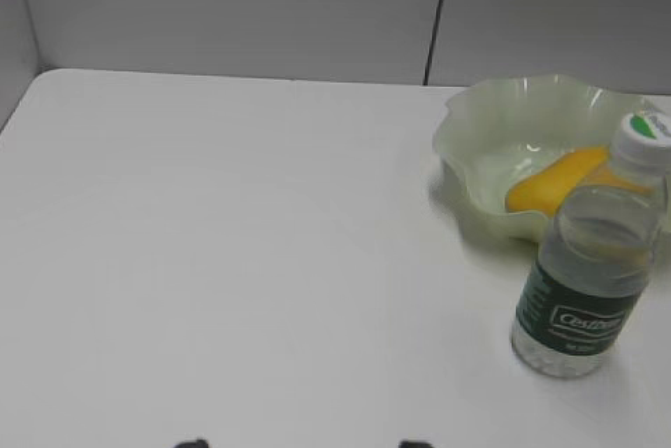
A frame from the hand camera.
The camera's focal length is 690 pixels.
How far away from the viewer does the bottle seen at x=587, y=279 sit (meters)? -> About 0.386 m
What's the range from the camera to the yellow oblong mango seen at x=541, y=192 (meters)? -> About 0.514 m
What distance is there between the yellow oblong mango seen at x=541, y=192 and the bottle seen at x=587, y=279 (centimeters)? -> About 14.7 cm
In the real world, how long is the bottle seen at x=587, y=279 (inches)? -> About 6.7 in
